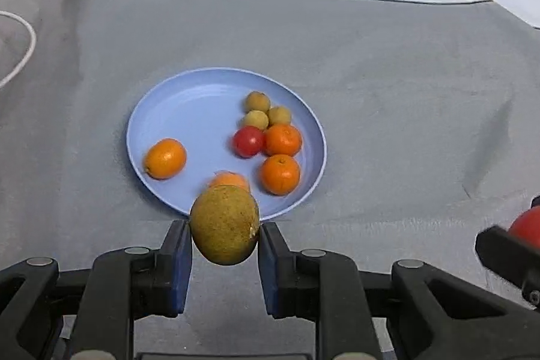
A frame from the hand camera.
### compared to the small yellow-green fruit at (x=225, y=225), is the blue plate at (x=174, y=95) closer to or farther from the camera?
farther

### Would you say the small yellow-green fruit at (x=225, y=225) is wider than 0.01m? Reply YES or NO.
YES

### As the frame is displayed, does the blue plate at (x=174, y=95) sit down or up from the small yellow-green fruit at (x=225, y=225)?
up

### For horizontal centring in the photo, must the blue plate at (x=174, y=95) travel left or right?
right

